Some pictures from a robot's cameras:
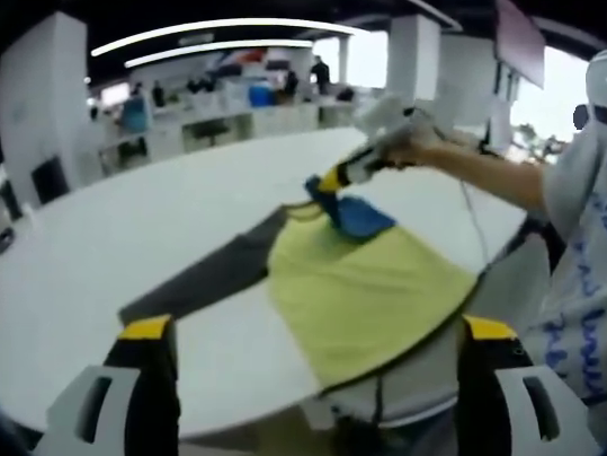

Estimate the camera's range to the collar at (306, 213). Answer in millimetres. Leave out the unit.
618
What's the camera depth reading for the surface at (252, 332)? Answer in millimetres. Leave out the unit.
347
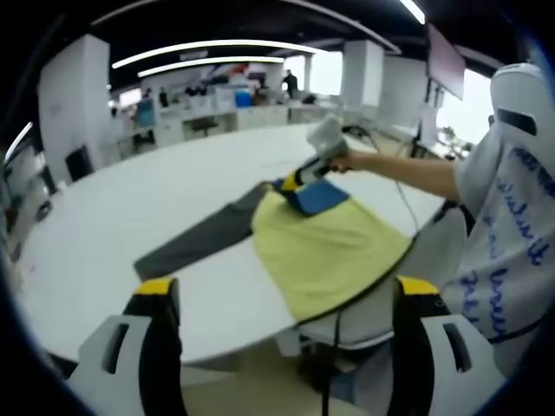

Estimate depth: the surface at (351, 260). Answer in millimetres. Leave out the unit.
380
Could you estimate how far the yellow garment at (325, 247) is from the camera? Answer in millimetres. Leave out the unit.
410
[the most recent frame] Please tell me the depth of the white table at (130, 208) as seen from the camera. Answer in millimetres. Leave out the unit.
485
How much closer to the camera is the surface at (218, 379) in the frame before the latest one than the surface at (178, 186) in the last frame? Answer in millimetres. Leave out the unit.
330
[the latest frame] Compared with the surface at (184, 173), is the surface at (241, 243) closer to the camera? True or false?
True.
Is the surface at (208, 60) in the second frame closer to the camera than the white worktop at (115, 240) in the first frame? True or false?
False.
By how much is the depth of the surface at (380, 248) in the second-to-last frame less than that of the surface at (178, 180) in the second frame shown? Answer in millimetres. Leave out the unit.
137
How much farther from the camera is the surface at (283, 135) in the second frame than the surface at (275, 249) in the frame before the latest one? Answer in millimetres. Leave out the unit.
638
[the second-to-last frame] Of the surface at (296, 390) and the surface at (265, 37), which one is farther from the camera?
surface at (265, 37)
